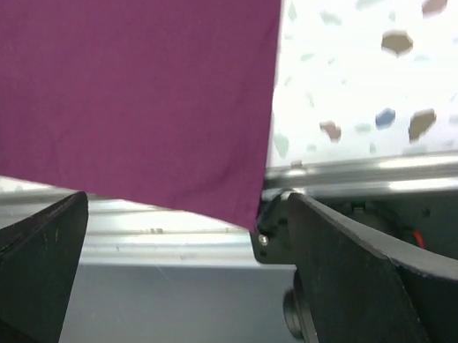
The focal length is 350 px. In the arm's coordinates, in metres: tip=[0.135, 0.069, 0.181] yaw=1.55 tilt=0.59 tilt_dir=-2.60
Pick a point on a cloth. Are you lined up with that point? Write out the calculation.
Cloth: at (103, 68)
Going straight down, the gripper lands at: (256, 106)
Offset right in the image: about -0.149 m
Offset up in the image: about 0.026 m
Image right, in the arm's axes = (cos(yaw), sin(yaw)) = (cos(1.55), sin(1.55)) = (0.021, 1.000)
Image up, in the arm's axes = (-sin(yaw), cos(yaw)) = (-1.000, 0.021)
Move = offset right * image right + offset up * image up = -0.149 * (0.021, 1.000) + 0.026 * (-1.000, 0.021) = (-0.029, -0.148) m
New position = tip + move = (0.135, 0.069) + (-0.029, -0.148) = (0.106, -0.079) m
Length of the move = sqrt((-0.029)^2 + (-0.148)^2) = 0.151 m
Lined up (within 0.02 m)? 0.151 >= 0.02, so no
